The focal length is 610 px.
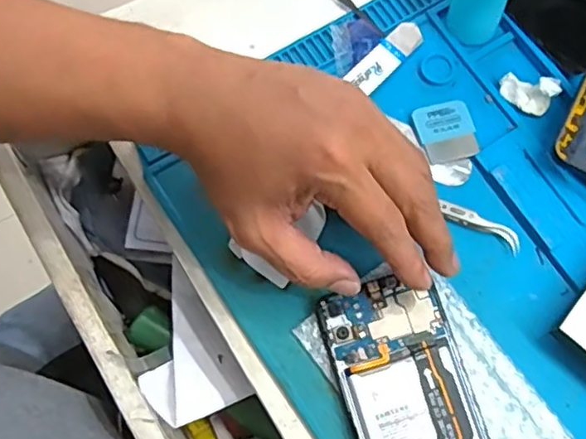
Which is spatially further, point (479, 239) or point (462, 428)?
point (479, 239)

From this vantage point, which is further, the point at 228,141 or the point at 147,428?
the point at 147,428

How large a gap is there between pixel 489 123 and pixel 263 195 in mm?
190

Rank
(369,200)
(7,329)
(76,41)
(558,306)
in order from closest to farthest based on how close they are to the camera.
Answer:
(369,200) → (76,41) → (558,306) → (7,329)

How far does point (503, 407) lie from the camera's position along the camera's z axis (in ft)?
1.117

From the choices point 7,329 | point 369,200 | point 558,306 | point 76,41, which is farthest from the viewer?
point 7,329

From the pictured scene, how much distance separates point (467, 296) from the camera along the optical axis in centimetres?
36.5

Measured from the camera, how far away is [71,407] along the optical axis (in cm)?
37.4

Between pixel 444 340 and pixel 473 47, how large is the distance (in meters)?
0.212

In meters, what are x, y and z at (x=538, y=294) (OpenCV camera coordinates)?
(0.155, 0.047, 0.369)

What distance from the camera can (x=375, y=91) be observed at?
1.365ft

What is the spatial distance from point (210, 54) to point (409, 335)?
7.44 inches

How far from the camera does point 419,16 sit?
1.441 feet

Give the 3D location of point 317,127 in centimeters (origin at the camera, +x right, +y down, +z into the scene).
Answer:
(1.2, -4.2, 28.8)

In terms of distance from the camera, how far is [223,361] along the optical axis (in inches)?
15.76

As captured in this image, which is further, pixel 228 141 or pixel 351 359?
pixel 351 359

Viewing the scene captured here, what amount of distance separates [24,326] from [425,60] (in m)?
0.407

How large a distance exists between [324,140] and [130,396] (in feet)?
0.677

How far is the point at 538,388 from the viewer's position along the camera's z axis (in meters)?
0.347

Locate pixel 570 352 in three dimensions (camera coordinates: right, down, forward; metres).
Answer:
(0.172, 0.082, 0.355)

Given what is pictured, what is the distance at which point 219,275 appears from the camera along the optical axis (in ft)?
1.249

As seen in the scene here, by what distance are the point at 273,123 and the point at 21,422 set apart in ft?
0.661

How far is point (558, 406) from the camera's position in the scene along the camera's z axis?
34.3cm
